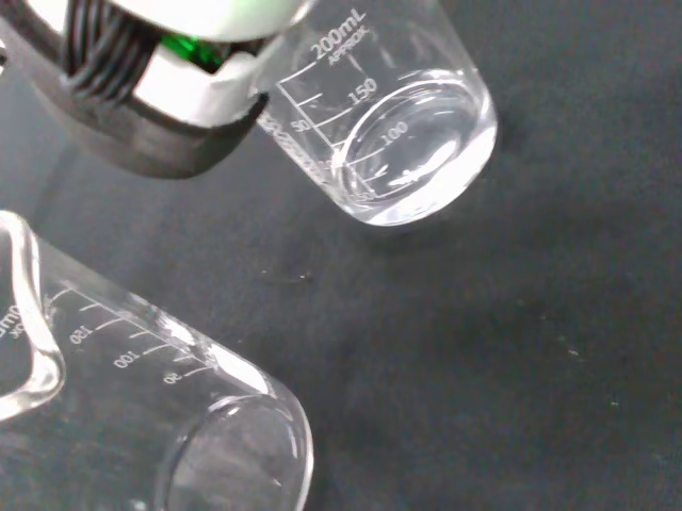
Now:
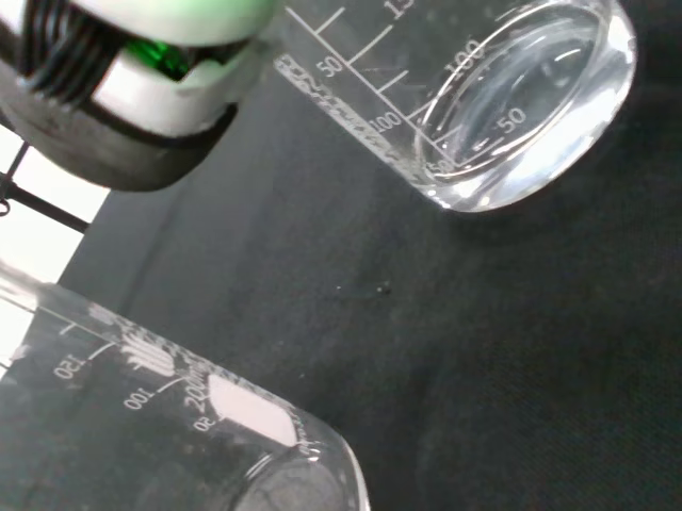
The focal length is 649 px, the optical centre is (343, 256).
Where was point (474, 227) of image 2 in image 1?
[380, 237]
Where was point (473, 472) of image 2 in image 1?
[388, 408]
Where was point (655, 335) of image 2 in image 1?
[504, 323]
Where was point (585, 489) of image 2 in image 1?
[462, 415]
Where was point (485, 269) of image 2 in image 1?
[390, 270]
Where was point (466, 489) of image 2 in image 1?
[383, 419]
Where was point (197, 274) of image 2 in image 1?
[103, 245]
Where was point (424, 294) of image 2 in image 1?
[343, 284]
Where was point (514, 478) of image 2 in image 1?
[416, 411]
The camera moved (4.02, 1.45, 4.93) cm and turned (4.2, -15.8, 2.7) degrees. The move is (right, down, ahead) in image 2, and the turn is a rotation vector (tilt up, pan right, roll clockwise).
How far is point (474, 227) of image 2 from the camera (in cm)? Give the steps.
Match in image 1: (380, 237)
Lens distortion: small
With the camera's turn undone = (380, 237) rotated by (-4.2, 15.8, -2.7) degrees = (567, 279)
Parallax in x = 567 − 474 = 93 px
Pixels from centre = 567 − 343 = 224 px
Depth = (focal length × move right − pixels from centre × move ahead) / parallax = (649 × 4.02 − 224 × 4.93) / 93 = (2608.98 − 1104.32) / 93 = 1504.66 / 93 = 16.2 cm
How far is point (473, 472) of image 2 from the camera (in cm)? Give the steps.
Match in image 1: (388, 408)
Lens distortion: small
With the camera's turn undone = (388, 408) rotated by (-4.2, 15.8, -2.7) degrees = (588, 464)
Parallax in x = 588 − 473 = 115 px
Pixels from centre = 588 − 343 = 245 px
Depth = (focal length × move right − pixels from centre × move ahead) / parallax = (649 × 4.02 − 245 × 4.93) / 115 = (2608.98 − 1207.85) / 115 = 1401.13 / 115 = 12.2 cm
